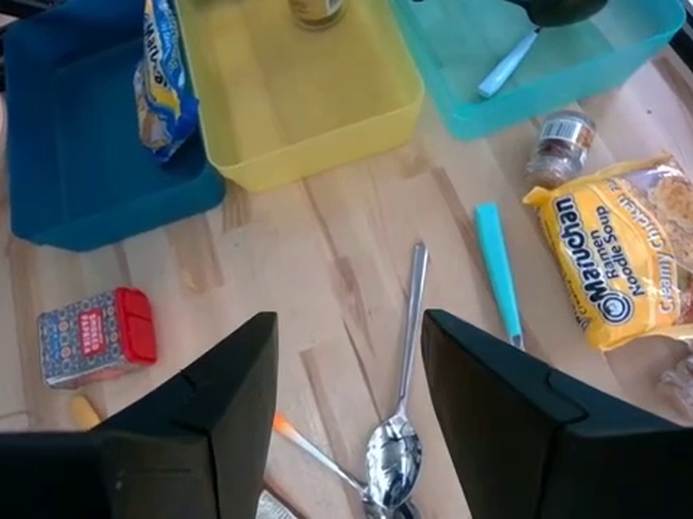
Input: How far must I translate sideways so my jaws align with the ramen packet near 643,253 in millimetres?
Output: 221 to the right
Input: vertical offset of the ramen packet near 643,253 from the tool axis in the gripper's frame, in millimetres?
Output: 58 down
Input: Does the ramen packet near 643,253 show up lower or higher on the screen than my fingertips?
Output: higher
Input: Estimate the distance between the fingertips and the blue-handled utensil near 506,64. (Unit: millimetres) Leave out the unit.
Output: 414
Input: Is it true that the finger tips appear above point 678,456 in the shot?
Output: yes
